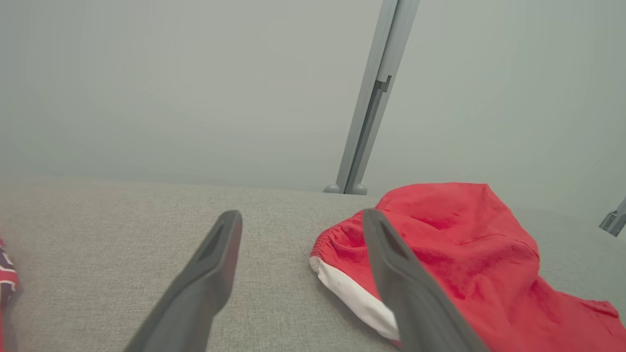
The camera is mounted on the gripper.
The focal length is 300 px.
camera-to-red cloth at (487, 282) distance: 24 cm
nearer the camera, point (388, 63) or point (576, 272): point (576, 272)
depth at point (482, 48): 66 cm
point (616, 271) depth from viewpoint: 38 cm
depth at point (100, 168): 58 cm
